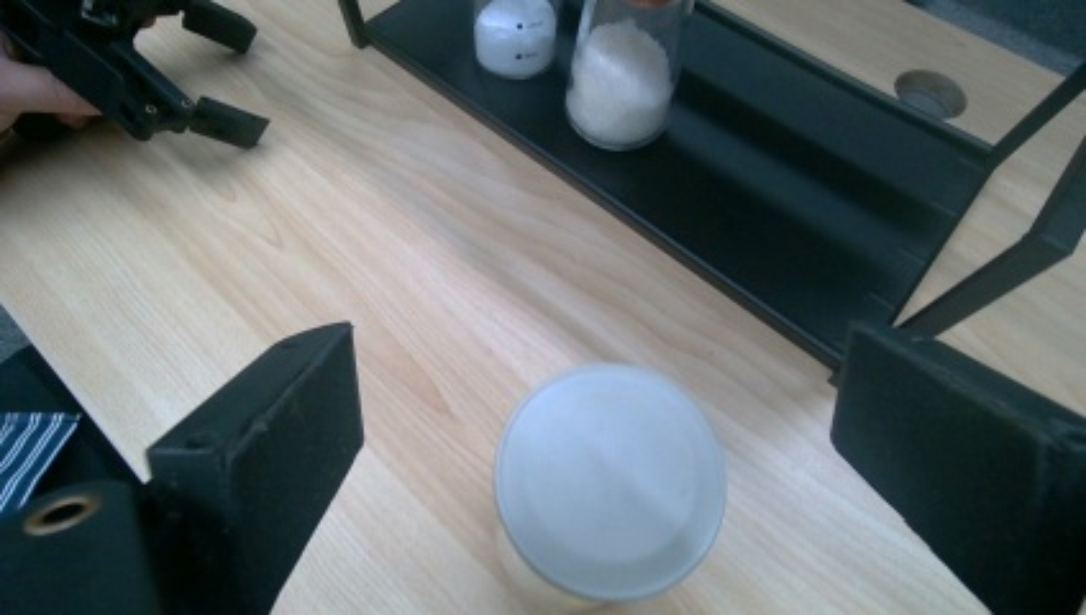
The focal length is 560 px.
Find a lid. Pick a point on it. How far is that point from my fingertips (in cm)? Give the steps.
Where the fingertips would meet: pixel (586, 340), depth ≈ 11.2 cm
Lid: pixel (610, 477), depth ≈ 13.9 cm
Forward = object depth - fingertip depth = 13.9 - 11.2 = 2.7 cm
Right of the fingertips ≈ 0.8 cm
Down from the fingertips ≈ 3.6 cm
Total distance = √(forward² + right² + down²) = √(2.7² + 0.8² + 3.6²) = 4.6 cm
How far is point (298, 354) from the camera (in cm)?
8.1
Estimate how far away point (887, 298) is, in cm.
31.5
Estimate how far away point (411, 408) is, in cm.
29.0
